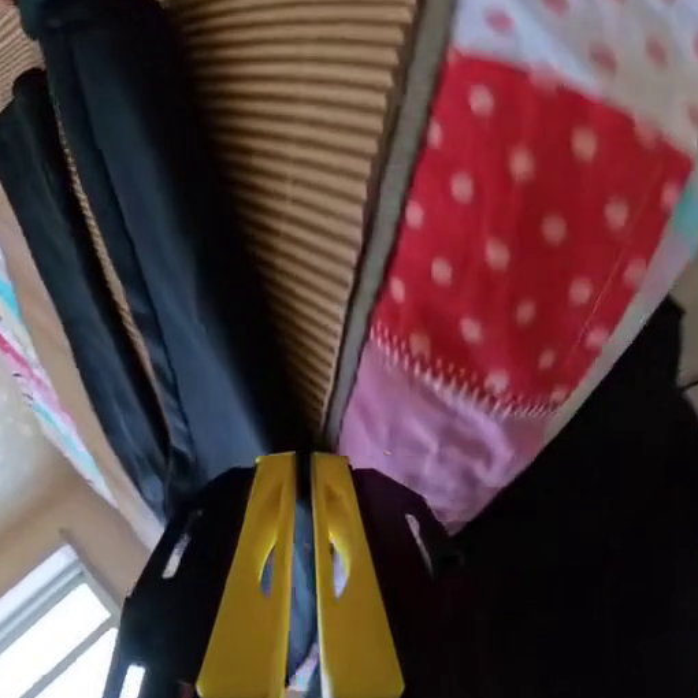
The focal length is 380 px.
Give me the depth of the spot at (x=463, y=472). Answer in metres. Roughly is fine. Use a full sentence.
The spot at (x=463, y=472) sits 0.15 metres from the camera.
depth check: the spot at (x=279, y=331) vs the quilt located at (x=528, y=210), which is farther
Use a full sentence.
Of the spot at (x=279, y=331) and the quilt located at (x=528, y=210), the more distant from the viewpoint is the spot at (x=279, y=331).
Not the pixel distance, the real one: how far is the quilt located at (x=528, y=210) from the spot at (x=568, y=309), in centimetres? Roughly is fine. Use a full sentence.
The segment joining the quilt located at (x=528, y=210) and the spot at (x=568, y=309) has a length of 3 centimetres.
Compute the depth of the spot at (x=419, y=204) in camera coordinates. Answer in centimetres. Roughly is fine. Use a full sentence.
Looking through the camera, the spot at (x=419, y=204) is about 12 centimetres away.
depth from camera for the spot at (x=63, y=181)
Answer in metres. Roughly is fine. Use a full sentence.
The distance between the lens and the spot at (x=63, y=181) is 0.22 metres.
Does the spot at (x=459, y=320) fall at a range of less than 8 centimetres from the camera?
no
